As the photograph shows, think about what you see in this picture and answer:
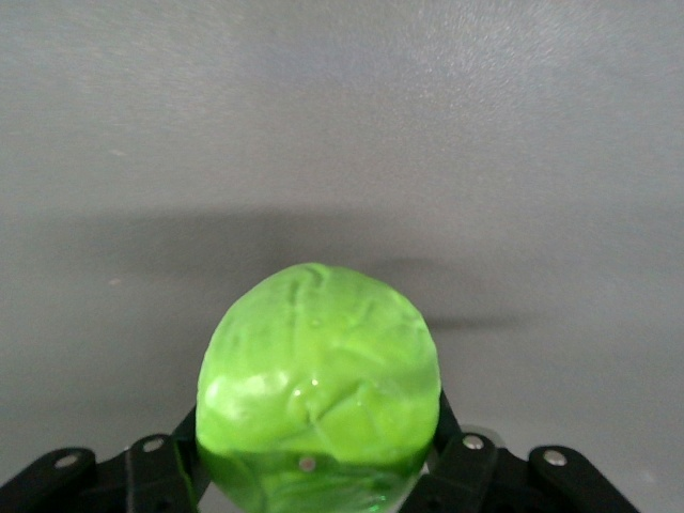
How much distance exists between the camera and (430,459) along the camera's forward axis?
0.401 ft

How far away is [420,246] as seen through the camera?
0.616 feet

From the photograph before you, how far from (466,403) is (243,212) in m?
0.144

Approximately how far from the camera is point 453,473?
0.096 metres

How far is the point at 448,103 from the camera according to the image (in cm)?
17.2

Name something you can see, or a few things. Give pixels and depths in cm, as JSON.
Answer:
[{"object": "apple", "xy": [317, 390], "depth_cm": 9.2}]

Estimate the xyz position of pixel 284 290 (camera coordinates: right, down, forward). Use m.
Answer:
(-0.016, 0.009, 0.111)

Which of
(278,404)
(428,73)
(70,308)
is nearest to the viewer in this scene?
(278,404)

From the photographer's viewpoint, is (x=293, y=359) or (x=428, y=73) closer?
(x=293, y=359)

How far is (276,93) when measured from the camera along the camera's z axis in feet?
0.574

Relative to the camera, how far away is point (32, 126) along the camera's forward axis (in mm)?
185

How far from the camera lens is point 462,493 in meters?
0.085

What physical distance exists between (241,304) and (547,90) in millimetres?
149

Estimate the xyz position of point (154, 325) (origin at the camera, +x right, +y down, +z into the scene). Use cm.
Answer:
(-9.5, 3.4, 20.6)

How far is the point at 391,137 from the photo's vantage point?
0.177 m

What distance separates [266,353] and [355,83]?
0.406 feet

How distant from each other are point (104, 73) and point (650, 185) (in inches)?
9.44

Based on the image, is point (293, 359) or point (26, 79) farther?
point (26, 79)
